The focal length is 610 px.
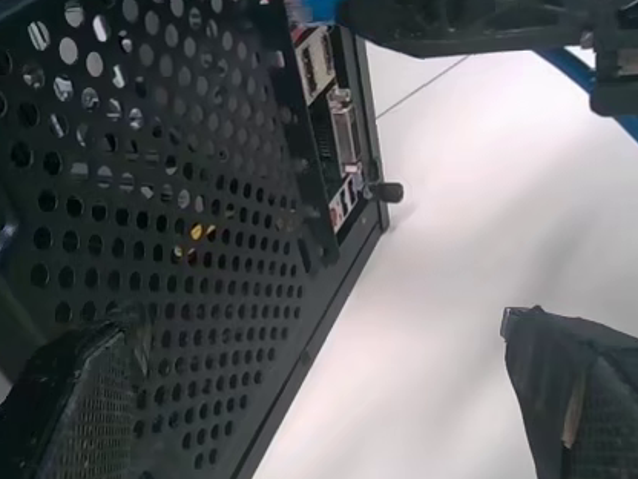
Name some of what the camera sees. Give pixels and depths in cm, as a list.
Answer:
- vent grille (154, 194): 14.5 cm

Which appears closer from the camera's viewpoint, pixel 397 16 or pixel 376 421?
pixel 397 16

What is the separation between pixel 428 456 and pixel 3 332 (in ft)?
0.477

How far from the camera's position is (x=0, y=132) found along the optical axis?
105 mm

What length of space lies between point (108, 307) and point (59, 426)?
2.88 inches

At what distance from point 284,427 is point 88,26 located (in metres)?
0.156

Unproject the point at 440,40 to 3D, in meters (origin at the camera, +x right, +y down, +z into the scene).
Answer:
(0.031, -0.051, 0.160)

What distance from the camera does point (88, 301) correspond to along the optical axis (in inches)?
5.08

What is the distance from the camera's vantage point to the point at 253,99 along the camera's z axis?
18.0 centimetres

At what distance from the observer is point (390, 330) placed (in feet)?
0.821

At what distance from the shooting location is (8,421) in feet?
0.211

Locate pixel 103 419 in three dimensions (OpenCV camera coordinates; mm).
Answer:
(-30, 25, 80)

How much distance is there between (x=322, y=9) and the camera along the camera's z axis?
0.187m

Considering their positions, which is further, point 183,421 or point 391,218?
point 391,218

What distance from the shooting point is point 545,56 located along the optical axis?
0.526 feet

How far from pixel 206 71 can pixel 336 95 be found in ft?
0.267

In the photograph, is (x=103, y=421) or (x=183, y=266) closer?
(x=103, y=421)

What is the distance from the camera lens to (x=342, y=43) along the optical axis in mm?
228
